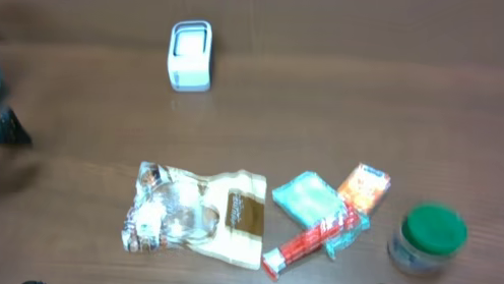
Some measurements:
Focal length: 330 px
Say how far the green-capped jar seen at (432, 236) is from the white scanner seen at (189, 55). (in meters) 0.545 metres
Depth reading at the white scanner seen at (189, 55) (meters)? 0.696 metres
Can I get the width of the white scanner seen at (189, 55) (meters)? 0.093 metres
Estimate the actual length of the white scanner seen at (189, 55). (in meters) 0.150 metres
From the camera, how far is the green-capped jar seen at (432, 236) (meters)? 0.390 metres
